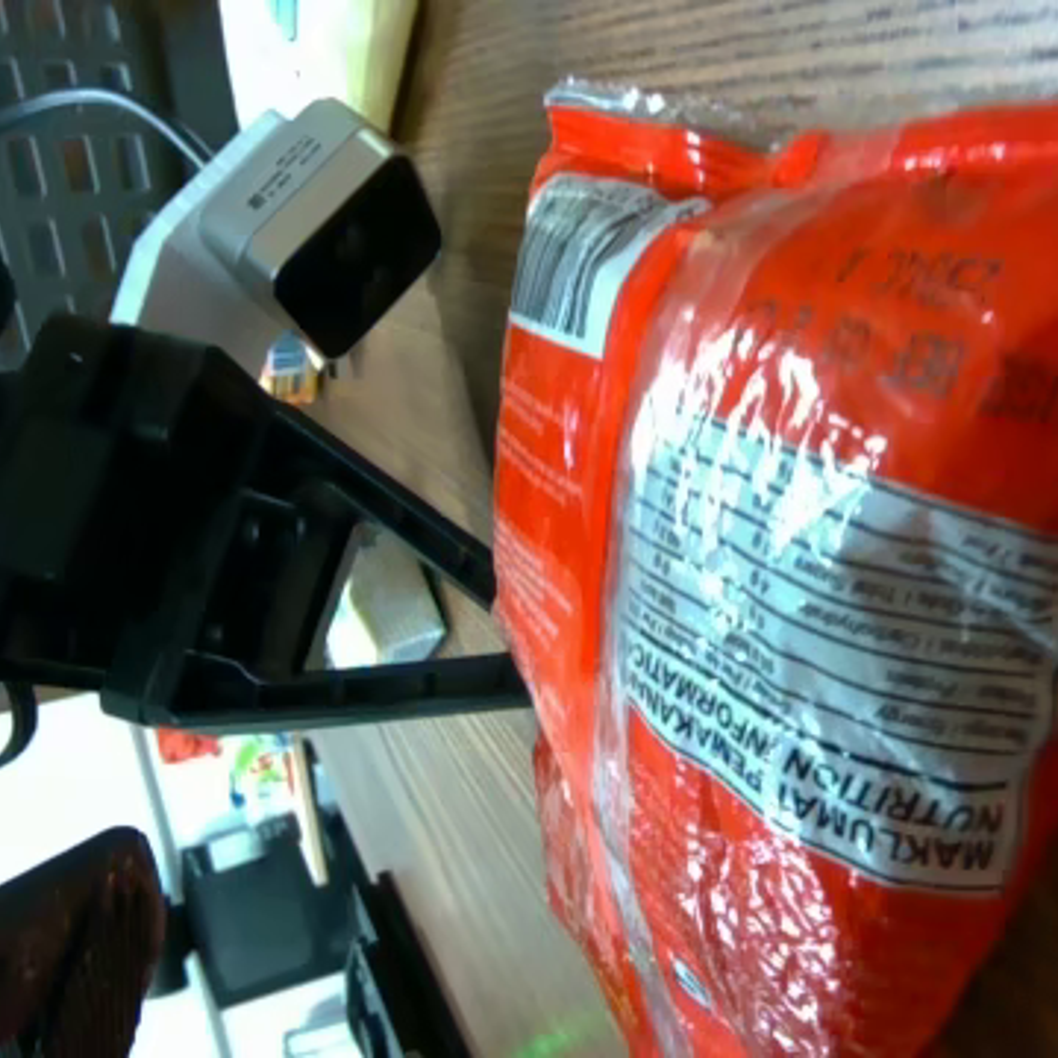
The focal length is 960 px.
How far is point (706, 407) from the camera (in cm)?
7.7
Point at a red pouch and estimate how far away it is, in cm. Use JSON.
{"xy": [886, 348], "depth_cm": 6.4}
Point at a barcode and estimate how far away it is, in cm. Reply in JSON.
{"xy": [601, 218], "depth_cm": 10.2}
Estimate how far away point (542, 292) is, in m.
0.11
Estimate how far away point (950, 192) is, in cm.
6.9
